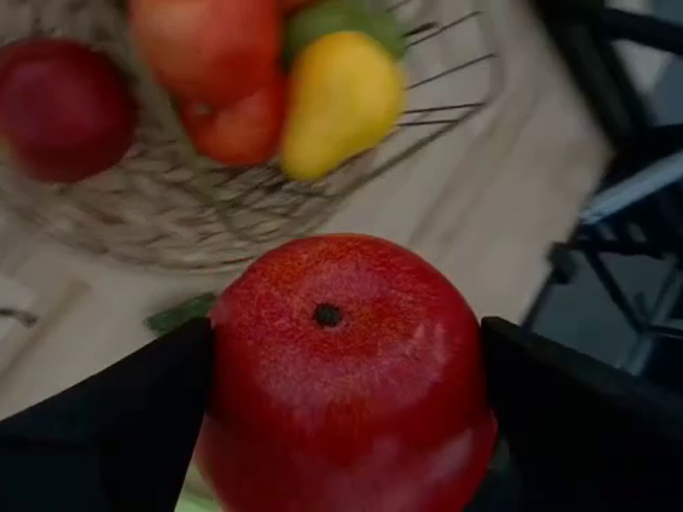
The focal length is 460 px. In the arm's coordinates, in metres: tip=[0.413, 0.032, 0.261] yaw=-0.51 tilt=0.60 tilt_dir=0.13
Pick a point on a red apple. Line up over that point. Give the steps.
Red apple: pixel (350, 427)
Where the gripper would land: (350, 340)
Offset right in the picture ~ -0.010 m
Offset up in the picture ~ -0.015 m
Picture right, in the arm's axes = (cos(yaw), sin(yaw)) = (cos(-0.51), sin(-0.51)) = (0.873, -0.488)
Picture up, in the arm's axes = (-sin(yaw), cos(yaw)) = (0.488, 0.873)
Move = offset right * picture right + offset up * picture up = -0.010 * (0.873, -0.488) + (-0.015) * (0.488, 0.873) = (-0.016, -0.008) m
Goal = tip + move = (0.413, 0.032) + (-0.016, -0.008) = (0.397, 0.024) m
Length of the move = sqrt((-0.016)**2 + (-0.008)**2) = 0.018 m
Lined up before the move (within 0.02 m)? 0.018 < 0.02, so yes
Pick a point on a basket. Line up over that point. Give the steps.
Basket: pixel (172, 212)
Where the gripper would land: (350, 340)
Offset right in the picture ~ 0.014 m, ignoring height (the point only appears left of the landing spot because of the viewpoint)
Offset up in the picture ~ 0.053 m
Picture right, in the arm's axes = (cos(yaw), sin(yaw)) = (cos(-0.51), sin(-0.51)) = (0.873, -0.488)
Picture up, in the arm's axes = (-sin(yaw), cos(yaw)) = (0.488, 0.873)
Move = offset right * picture right + offset up * picture up = 0.014 * (0.873, -0.488) + 0.053 * (0.488, 0.873) = (0.038, 0.039) m
Goal = tip + move = (0.413, 0.032) + (0.038, 0.039) = (0.451, 0.071) m
Length of the move = sqrt(0.038**2 + 0.039**2) = 0.054 m
Lined up before the move (within 0.02 m)? 0.054 >= 0.02, so no
